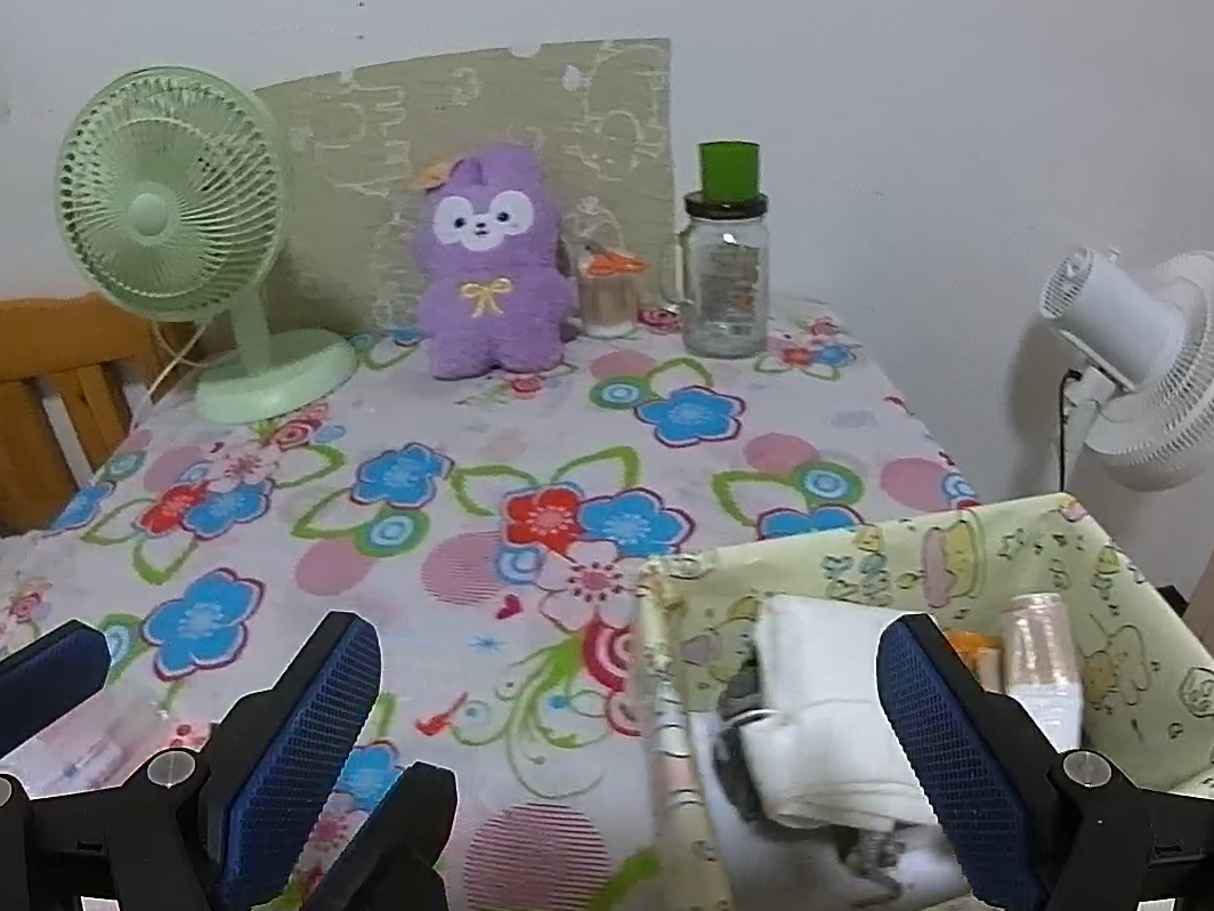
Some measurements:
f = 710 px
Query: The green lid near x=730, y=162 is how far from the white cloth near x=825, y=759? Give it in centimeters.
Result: ~47.4 cm
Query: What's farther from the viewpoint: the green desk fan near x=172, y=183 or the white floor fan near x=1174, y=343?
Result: the white floor fan
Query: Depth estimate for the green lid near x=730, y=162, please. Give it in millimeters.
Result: ~540 mm
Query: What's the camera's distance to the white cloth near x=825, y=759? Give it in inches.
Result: ~7.4 in
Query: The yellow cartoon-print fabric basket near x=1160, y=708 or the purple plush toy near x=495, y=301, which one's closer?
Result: the yellow cartoon-print fabric basket
